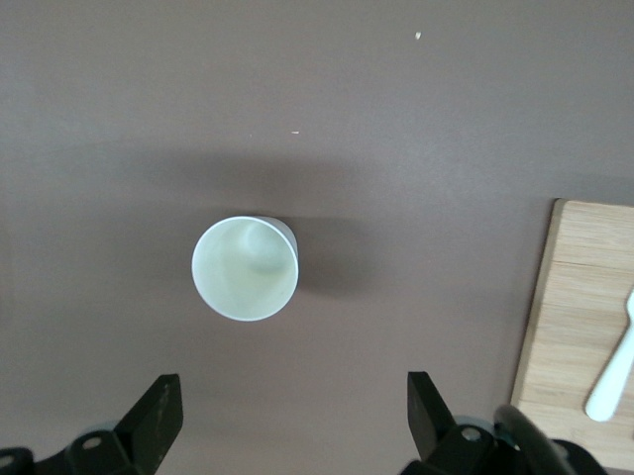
Query: The wooden cutting board @ (x=578, y=322) is to the right of the end effector, true?
Result: yes
Query: Compute the depth of the wooden cutting board @ (x=578, y=322) in camera coordinates. (Unit: inches) No need to be exact.
Result: 13 inches
